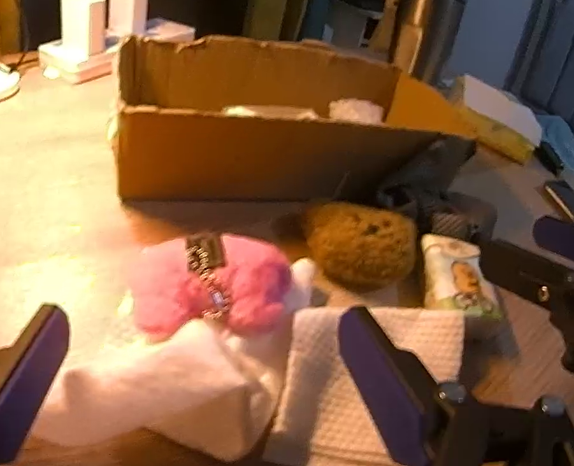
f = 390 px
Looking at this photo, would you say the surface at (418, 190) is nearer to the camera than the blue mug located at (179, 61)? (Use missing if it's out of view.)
missing
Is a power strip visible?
Yep
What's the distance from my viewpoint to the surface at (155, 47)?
263 mm
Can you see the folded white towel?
Yep
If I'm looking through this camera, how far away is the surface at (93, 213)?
208 mm
